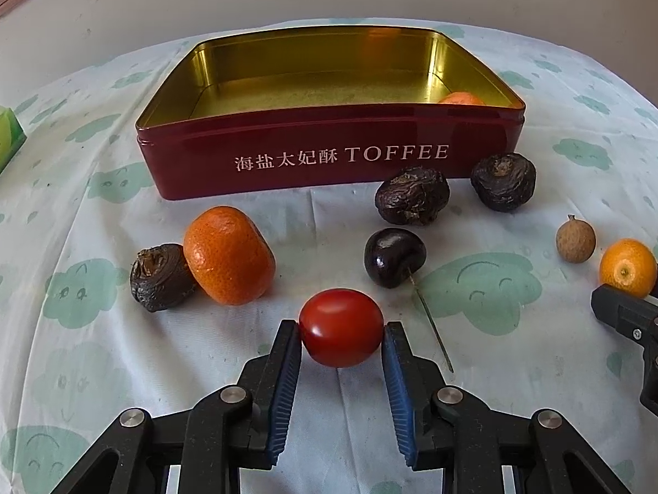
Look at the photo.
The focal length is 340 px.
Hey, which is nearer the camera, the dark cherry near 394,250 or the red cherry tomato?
The red cherry tomato is closer to the camera.
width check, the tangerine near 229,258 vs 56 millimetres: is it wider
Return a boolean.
False
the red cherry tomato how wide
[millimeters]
I'd say 29 millimetres.
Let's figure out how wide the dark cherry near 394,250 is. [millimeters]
The dark cherry near 394,250: about 27 millimetres.
